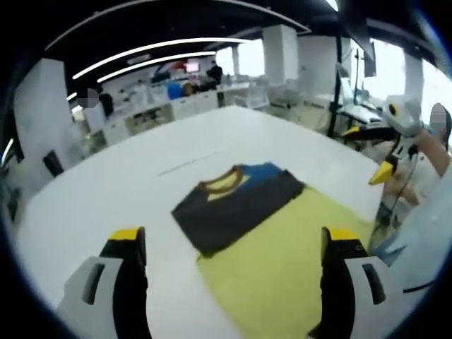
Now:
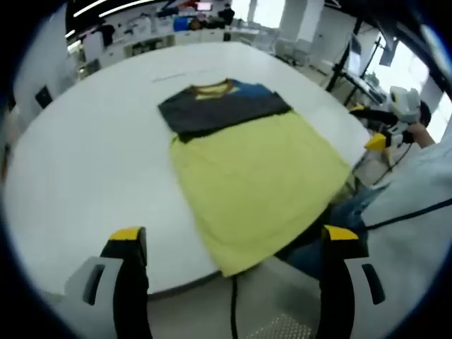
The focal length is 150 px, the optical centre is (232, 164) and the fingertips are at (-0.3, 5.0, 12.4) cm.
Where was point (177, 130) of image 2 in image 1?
[198, 244]
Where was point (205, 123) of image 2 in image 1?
[224, 232]
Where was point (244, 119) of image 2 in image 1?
[262, 218]
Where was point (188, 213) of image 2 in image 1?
[222, 319]
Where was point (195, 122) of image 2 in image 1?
[214, 233]
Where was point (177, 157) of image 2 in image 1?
[205, 275]
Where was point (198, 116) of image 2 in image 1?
[216, 224]
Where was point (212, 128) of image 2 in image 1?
[232, 237]
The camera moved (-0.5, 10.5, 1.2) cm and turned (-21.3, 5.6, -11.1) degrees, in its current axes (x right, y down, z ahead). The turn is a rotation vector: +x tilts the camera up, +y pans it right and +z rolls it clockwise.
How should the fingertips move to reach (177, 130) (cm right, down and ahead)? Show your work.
Same point in image 1: (198, 244)
Lens distortion: too large to triangulate
Estimated depth ≈ 27.2 cm
Right of the camera ≈ -10.7 cm
Down from the camera ≈ -6.7 cm
Offset = (right, down, depth) − fingertips = (-10.7, -6.7, 27.2) − (-0.3, 5.0, 12.4) = (-10.4, -11.7, 14.8) cm
If I closed now, would that point be between the fingertips? no
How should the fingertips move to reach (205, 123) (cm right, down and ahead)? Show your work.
Same point in image 1: (224, 232)
Lens distortion: too large to triangulate
Estimated depth ≈ 30.1 cm
Right of the camera ≈ -5.7 cm
Down from the camera ≈ -8.7 cm
Offset = (right, down, depth) − fingertips = (-5.7, -8.7, 30.1) − (-0.3, 5.0, 12.4) = (-5.4, -13.7, 17.7) cm
If I closed now, would that point be between the fingertips? no
